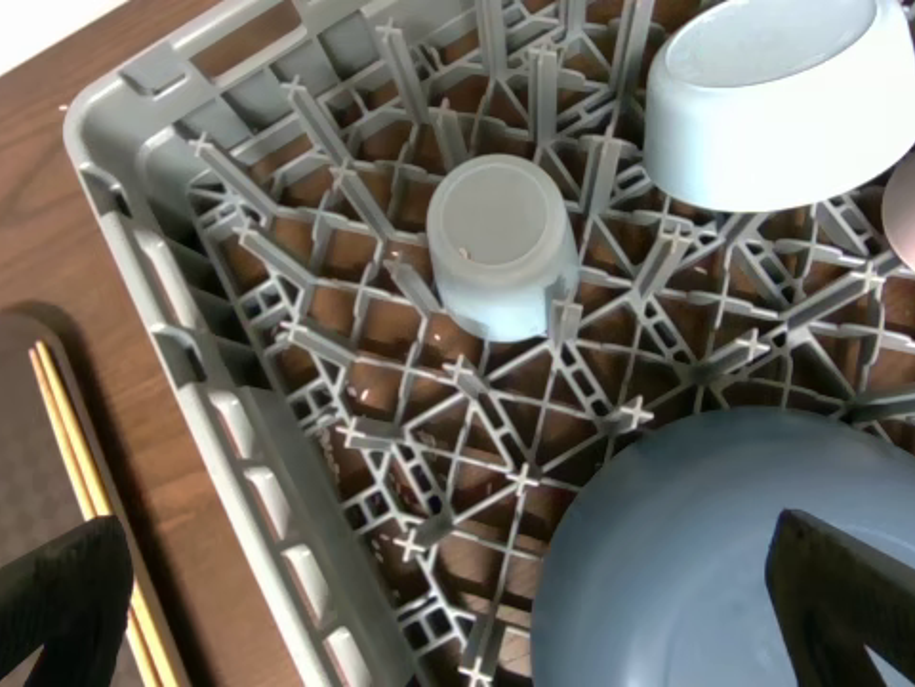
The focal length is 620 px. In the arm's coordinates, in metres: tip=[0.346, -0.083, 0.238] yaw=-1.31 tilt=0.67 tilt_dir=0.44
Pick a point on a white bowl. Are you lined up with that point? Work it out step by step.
White bowl: pixel (784, 98)
Going straight down, the gripper lands at: (521, 511)
Error right in the image ≈ 0.108 m
Error up in the image ≈ 0.155 m
Image right, in the arm's axes = (cos(yaw), sin(yaw)) = (cos(-1.31), sin(-1.31)) = (0.258, -0.966)
Image up, in the arm's axes = (-sin(yaw), cos(yaw)) = (0.966, 0.258)
Move = error right × image right + error up × image up = 0.108 × (0.258, -0.966) + 0.155 × (0.966, 0.258) = (0.178, -0.064) m
Goal = tip + move = (0.346, -0.083) + (0.178, -0.064) = (0.524, -0.147) m
Distance to move = √(0.178² + (-0.064)²) = 0.189 m
Lined up (within 0.02 m)? 0.189 ≥ 0.02, so no
